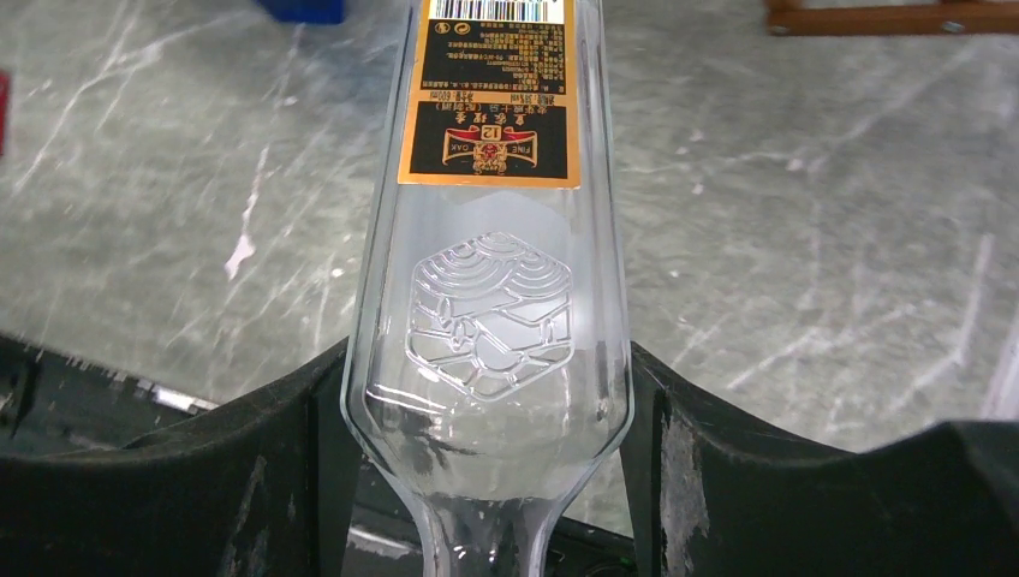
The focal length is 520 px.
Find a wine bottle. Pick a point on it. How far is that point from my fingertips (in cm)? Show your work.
Where the fingertips would meet: pixel (498, 351), depth ≈ 14.9 cm
Wine bottle: pixel (492, 299), depth ≈ 11.9 cm
Forward = object depth - fingertip depth = 11.9 - 14.9 = -3.0 cm
Right of the fingertips ≈ 0.0 cm
Down from the fingertips ≈ -1.6 cm
Distance = √(forward² + right² + down²) = √((-3.0)² + 0.0² + (-1.6)²) = 3.4 cm
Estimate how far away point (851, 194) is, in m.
0.396
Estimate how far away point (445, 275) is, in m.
0.120
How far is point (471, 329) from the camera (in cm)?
11.6
